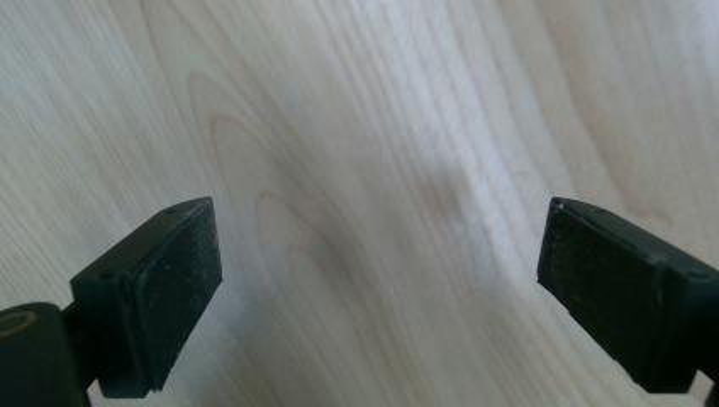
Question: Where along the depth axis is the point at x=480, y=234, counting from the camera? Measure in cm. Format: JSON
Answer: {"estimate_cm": 13.4}

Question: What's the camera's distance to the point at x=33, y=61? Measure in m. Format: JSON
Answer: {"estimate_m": 0.116}

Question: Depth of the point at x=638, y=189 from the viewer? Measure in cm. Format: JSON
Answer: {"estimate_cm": 13.3}

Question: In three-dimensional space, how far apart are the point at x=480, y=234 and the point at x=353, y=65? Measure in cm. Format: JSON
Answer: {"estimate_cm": 7.4}

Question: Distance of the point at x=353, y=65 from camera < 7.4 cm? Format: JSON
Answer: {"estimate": false}

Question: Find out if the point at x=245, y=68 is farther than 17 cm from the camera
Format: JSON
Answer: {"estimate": false}

